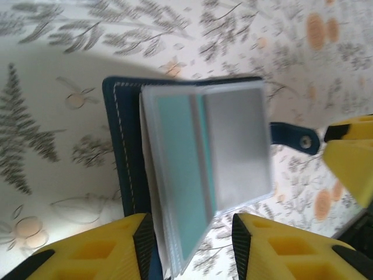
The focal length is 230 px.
> Exercise: find the lateral displacement from the fingertips to the card holder at (125, 146).
[A] left: 3.2 cm
[B] right: 3.2 cm
[A]
> How far does the TCP still need to travel forward to reach the level of the card holder at (125, 146)?
[A] 1.4 cm
[B] 0.7 cm
[C] 2.7 cm
[C]
